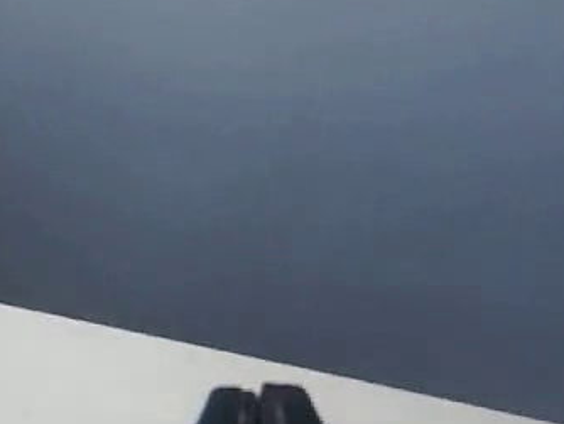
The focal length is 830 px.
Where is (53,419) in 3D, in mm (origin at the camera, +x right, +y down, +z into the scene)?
(-155, 141, 560)

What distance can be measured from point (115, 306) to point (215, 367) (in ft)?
1.294

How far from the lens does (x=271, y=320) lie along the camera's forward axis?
937 millimetres

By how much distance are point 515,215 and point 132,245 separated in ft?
1.355

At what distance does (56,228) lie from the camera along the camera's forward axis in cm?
94.5

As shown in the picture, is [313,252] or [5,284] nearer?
[313,252]

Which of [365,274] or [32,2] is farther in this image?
[365,274]

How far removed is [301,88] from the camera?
2.548 ft

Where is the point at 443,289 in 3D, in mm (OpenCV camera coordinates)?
(166, 80, 863)

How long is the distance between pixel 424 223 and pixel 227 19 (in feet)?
0.903

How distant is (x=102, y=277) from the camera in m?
0.967

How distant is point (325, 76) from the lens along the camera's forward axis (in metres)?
0.765

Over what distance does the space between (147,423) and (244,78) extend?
1.157ft

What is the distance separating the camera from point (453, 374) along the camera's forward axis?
0.918 m

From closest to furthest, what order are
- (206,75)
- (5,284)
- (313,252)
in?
(206,75) → (313,252) → (5,284)

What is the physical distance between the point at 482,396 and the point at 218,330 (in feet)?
1.000

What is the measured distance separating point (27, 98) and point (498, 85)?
468 mm

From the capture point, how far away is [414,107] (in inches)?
29.98

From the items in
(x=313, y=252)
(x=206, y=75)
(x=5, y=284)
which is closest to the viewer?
(x=206, y=75)

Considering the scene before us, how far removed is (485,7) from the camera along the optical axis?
2.301 ft

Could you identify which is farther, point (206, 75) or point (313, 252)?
point (313, 252)

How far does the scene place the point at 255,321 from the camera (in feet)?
3.098

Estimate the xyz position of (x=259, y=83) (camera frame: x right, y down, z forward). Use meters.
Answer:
(-0.022, -0.121, 0.785)
